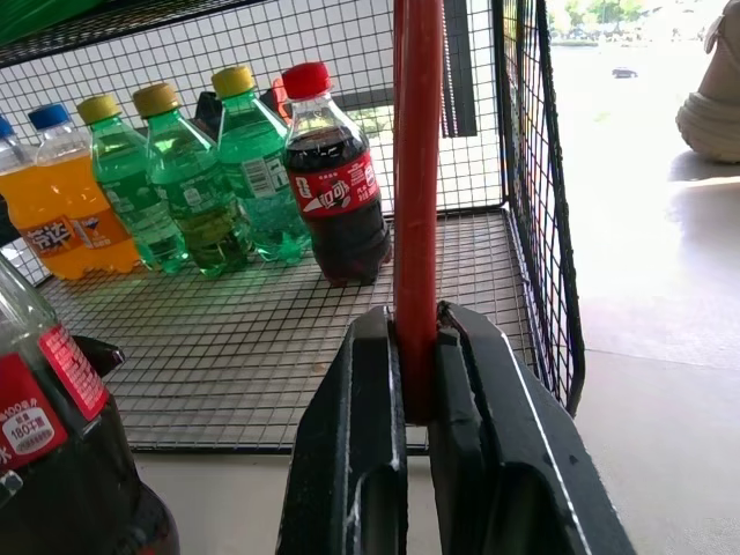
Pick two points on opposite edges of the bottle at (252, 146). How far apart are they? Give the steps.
Actual size ~ 15.6 cm
Endpoints: (236, 67), (277, 259)
Size in the image = sqrt((277 - 236)**2 + (259 - 67)**2) = 196 px
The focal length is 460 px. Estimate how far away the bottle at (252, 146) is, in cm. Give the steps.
Distance from the camera = focal length * actual size / size in the image = 460 * 15.6 / 196 = 36.6 cm
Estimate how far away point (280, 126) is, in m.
0.360
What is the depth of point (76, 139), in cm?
39.6
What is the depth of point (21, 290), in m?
0.142
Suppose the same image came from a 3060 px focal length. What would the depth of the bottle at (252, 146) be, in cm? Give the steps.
Distance from the camera = focal length * actual size / size in the image = 3060 * 15.6 / 196 = 243.6 cm
